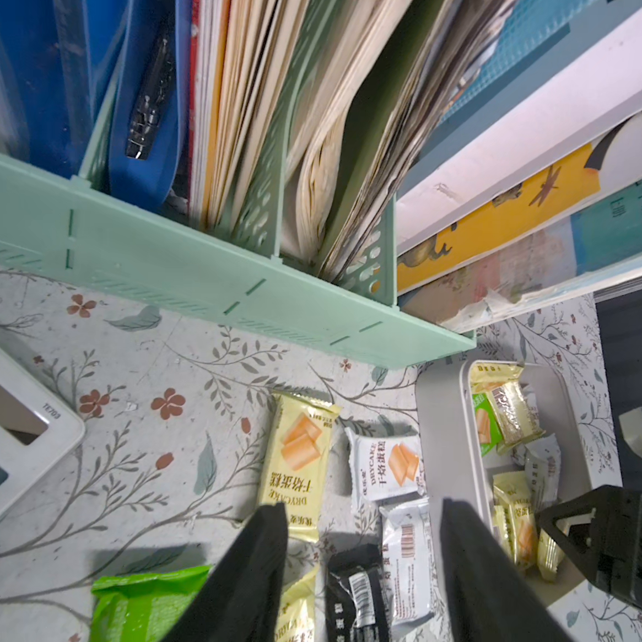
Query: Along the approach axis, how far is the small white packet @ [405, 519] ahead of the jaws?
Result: ~12.3 cm.
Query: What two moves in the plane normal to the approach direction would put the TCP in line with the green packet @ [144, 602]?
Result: Left 10.2 cm; down 10.7 cm.
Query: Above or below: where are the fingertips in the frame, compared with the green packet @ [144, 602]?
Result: Above.
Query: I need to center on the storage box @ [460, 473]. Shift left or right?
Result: Right.
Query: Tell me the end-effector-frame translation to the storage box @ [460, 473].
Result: Right 8.2 cm; down 15.5 cm; forward 14.8 cm.
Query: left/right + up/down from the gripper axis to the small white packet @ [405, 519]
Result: Right 3.6 cm; down 17.3 cm.
